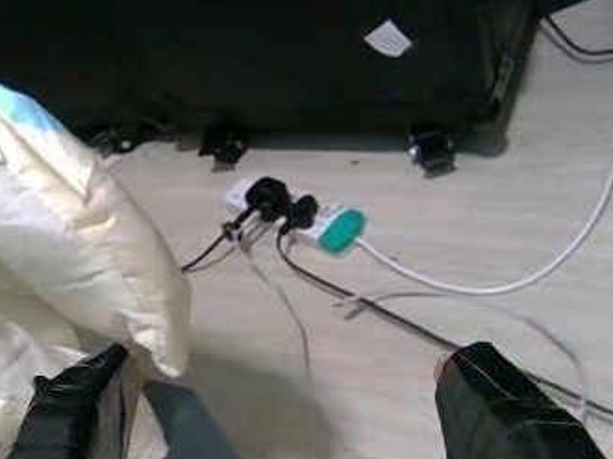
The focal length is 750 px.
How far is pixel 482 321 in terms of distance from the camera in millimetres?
748

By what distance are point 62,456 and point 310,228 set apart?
0.797 metres

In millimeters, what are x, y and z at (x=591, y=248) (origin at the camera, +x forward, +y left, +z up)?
(770, -274, -20)

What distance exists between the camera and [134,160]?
1079 millimetres

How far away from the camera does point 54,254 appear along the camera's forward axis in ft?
1.050

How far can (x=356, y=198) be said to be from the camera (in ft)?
2.966

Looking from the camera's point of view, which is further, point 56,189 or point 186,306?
point 186,306

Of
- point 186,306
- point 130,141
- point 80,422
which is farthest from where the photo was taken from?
point 130,141

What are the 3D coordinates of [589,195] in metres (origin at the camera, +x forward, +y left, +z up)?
(0.816, -0.288, 0.033)

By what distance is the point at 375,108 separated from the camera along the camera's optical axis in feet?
2.854

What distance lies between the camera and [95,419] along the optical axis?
0.258ft

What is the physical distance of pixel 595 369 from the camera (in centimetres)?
68.1

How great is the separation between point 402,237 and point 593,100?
0.270 m

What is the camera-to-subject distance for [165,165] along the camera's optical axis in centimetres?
104.8

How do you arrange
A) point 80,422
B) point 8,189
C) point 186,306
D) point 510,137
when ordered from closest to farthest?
point 80,422 < point 8,189 < point 186,306 < point 510,137

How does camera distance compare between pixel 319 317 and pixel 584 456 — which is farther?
pixel 319 317

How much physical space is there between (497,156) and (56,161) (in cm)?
64.6

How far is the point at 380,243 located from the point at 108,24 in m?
0.409

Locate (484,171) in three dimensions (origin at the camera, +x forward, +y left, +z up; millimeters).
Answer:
(879, -196, 64)

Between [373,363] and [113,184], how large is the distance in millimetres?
450

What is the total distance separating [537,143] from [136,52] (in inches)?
18.84

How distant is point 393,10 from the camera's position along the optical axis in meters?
0.758
